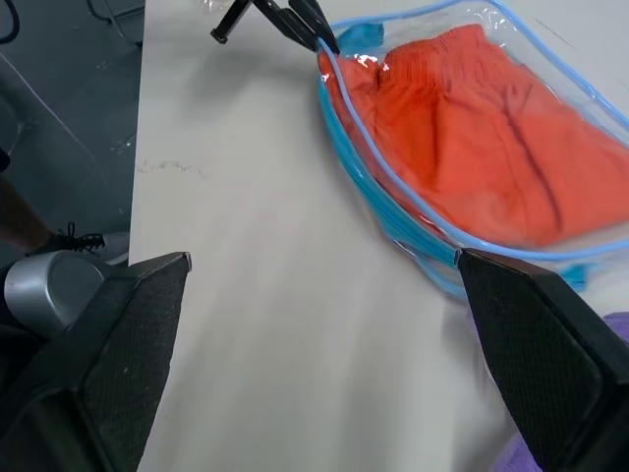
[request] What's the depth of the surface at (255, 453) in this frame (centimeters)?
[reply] Depth: 17.2 cm.
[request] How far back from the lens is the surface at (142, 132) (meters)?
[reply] 0.292 m, roughly.
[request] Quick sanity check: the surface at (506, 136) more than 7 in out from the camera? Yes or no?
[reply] yes
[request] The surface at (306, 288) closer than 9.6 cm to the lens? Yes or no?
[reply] no
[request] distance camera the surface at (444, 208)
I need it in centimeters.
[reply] Roughly 21.9 cm from the viewpoint.
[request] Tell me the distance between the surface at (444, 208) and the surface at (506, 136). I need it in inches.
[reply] approx 3.0 in
